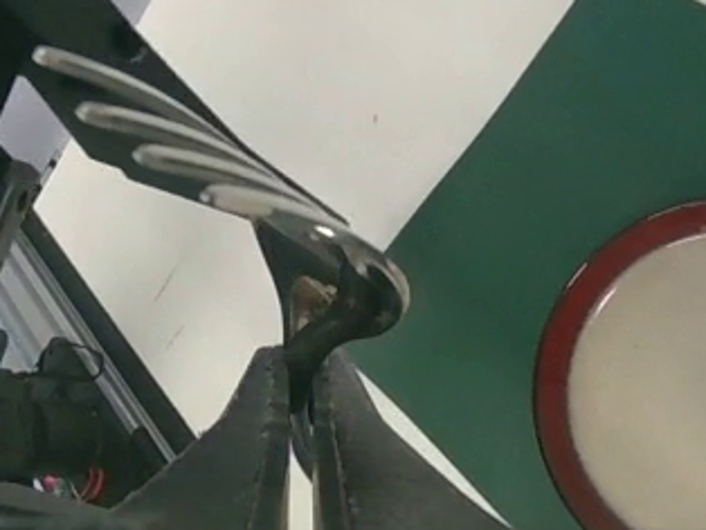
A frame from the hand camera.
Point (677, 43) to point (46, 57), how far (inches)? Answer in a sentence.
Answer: Measured in 3D, the distance from point (677, 43) to point (46, 57) is 16 inches.
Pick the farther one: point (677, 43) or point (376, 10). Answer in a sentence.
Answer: Measured from the camera, the farther of point (677, 43) and point (376, 10) is point (376, 10).
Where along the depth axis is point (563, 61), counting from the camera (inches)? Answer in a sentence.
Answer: Along the camera's viewing axis, point (563, 61) is 21 inches out.
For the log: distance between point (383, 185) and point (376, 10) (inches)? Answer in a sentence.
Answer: A string stretched from point (383, 185) to point (376, 10) would measure 5 inches.
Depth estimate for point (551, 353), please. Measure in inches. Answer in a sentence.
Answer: Seen from the camera, point (551, 353) lies at a depth of 19 inches.
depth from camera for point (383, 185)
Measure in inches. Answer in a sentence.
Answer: From where the picture was taken, point (383, 185) is about 24 inches away.
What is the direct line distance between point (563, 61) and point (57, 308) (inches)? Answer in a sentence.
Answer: The Euclidean distance from point (563, 61) to point (57, 308) measures 19 inches.
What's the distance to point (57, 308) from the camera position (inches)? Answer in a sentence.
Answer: Point (57, 308) has a depth from the camera of 31 inches.
